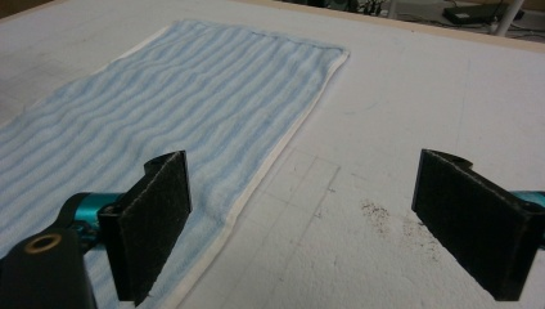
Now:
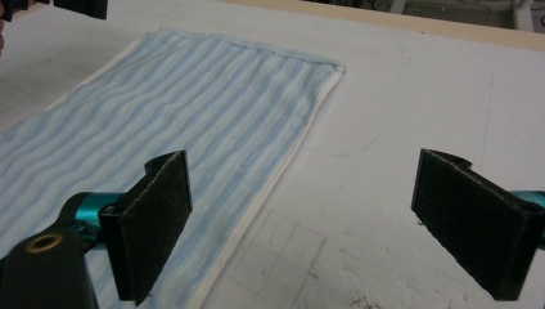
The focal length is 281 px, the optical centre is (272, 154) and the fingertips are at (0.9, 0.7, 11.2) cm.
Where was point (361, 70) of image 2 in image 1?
[363, 55]
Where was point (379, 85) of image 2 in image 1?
[379, 65]
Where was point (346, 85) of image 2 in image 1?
[351, 65]
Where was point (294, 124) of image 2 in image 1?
[309, 90]
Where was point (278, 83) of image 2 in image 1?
[294, 61]
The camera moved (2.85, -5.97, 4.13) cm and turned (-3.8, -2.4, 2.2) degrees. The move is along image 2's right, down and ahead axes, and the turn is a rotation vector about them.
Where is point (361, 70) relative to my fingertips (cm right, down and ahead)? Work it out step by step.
In image 1: (363, 55)
Lens distortion: small
With the camera's turn undone = (363, 55) rotated by (3.8, 2.4, -2.2) degrees = (374, 28)
Parallax in y = 28 - 70 = -42 px
Pixels from centre = 28 - 154 = -126 px
Depth = (focal length * move down - pixels from centre * move ahead) / parallax = (281 * (-5.97) - (-126) * 4.13) / (-42) = (-1677.57 - (-520.38)) / (-42) = -1157.19 / (-42) = 27.6 cm
Right of the camera ≈ 8.9 cm
Down from the camera ≈ -8.3 cm
Offset = (right, down, depth) - fingertips = (8.9, -8.3, 27.6) - (0.9, 0.7, 11.2) = (8.0, -9.0, 16.4) cm
If I closed now, would that point be between the fingertips? no
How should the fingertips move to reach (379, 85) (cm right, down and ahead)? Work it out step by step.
In image 1: (379, 65)
Lens distortion: small
With the camera's turn undone = (379, 65) rotated by (3.8, 2.4, -2.2) degrees = (391, 38)
Parallax in y = 38 - 85 = -47 px
Pixels from centre = 38 - 154 = -116 px
Depth = (focal length * move down - pixels from centre * move ahead) / parallax = (281 * (-5.97) - (-116) * 4.13) / (-47) = (-1677.57 - (-479.08)) / (-47) = -1198.49 / (-47) = 25.5 cm
Right of the camera = (x - centre x) * depth / focal length = (379 - 272) * 25.5 / 281 = 9.7 cm
Down from the camera = (y - centre y) * depth / focal length = (85 - 154) * 25.5 / 281 = -6.3 cm
Offset = (right, down, depth) - fingertips = (9.7, -6.3, 25.5) - (0.9, 0.7, 11.2) = (8.8, -7.0, 14.3) cm
If I closed now, would that point be between the fingertips? no
